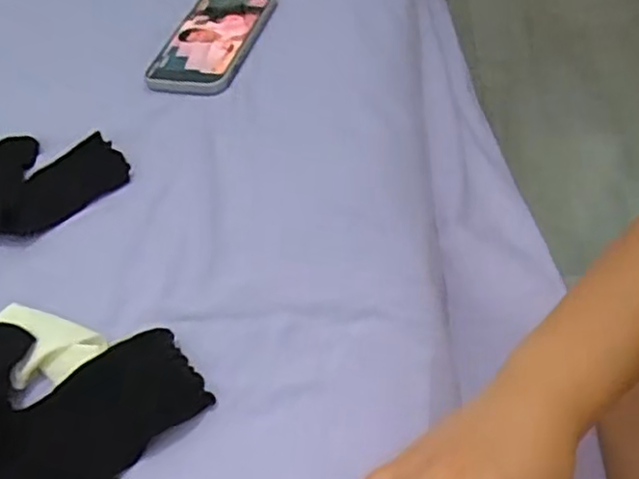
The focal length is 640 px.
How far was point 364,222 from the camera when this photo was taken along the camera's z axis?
45.0 centimetres

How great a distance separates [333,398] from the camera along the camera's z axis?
37.5cm

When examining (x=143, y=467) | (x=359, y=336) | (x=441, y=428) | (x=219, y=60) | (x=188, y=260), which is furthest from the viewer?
(x=219, y=60)

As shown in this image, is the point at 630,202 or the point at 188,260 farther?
the point at 630,202

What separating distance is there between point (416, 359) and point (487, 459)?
0.397 ft

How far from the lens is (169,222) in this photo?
1.530 ft

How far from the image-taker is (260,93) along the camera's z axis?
0.524 meters

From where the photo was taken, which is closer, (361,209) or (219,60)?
(361,209)

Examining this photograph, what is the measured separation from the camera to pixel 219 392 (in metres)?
0.379

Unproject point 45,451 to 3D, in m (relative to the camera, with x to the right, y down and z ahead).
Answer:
(-0.147, 0.115, 0.356)

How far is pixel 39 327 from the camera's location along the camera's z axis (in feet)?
1.352

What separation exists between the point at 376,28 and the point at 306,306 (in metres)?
0.296

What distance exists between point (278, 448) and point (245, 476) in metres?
0.023

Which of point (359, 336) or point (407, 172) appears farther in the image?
point (407, 172)

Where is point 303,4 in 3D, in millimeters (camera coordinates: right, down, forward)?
(-13, -210, 578)

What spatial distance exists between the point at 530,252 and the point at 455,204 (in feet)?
0.244

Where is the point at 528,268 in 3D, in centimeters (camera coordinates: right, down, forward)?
(17.1, 2.3, 50.5)

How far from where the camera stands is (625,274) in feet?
1.153

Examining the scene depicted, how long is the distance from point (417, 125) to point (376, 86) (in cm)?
5.0

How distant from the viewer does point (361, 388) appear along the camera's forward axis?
38.0 centimetres

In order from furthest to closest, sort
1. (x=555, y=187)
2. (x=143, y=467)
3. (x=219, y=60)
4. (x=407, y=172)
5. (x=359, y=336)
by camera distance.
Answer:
(x=555, y=187) > (x=219, y=60) > (x=407, y=172) > (x=359, y=336) > (x=143, y=467)

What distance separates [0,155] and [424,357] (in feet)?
1.232

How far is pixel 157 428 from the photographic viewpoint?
0.366m
